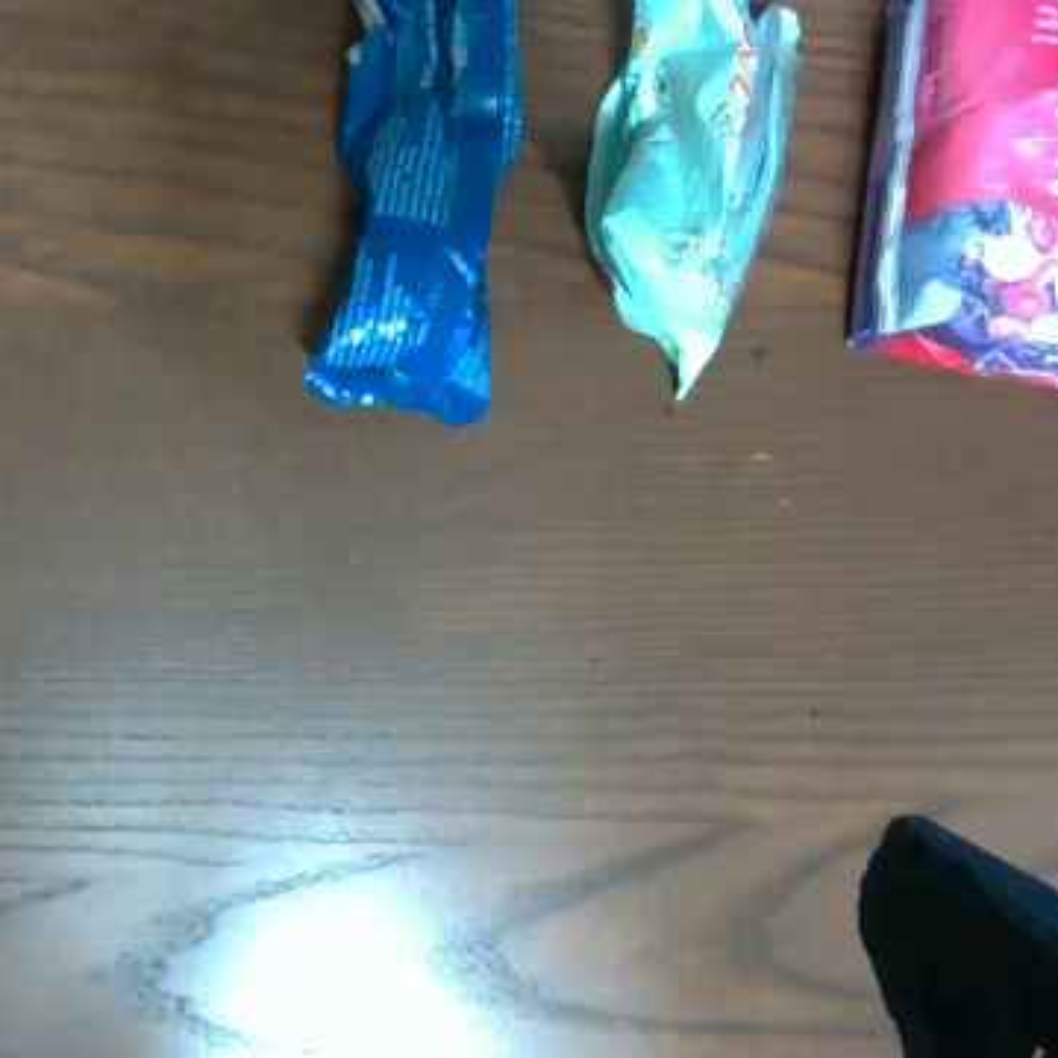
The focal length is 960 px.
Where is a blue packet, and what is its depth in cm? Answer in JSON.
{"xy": [433, 130], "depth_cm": 27.4}
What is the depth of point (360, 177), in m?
0.285
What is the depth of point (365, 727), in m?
0.310
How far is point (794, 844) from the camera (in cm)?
33.5
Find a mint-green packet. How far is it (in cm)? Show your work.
Location: (700, 98)
Edges: (588, 179), (770, 209)
Size in pixels = sqrt((770 - 588)^2 + (209 - 179)^2) = 184 px
Real size ≈ 5.7 cm
Distance from the camera = focal length * real size / size in pixels = 960 * 5.7 / 184 = 29.7 cm
